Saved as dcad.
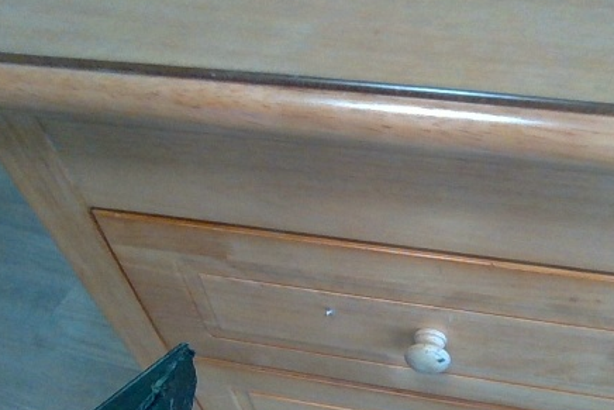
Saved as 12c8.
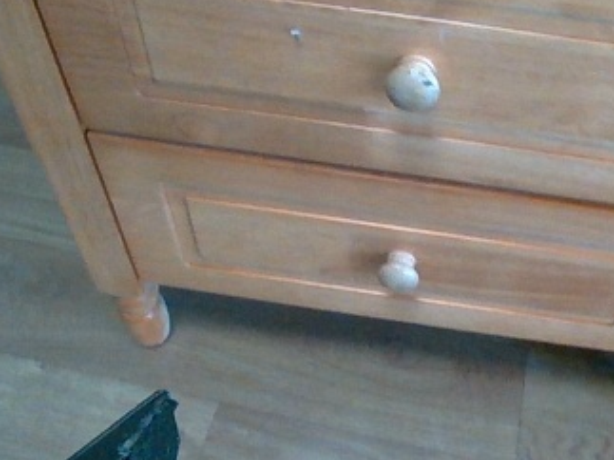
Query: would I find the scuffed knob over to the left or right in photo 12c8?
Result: right
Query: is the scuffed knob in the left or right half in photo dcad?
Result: right
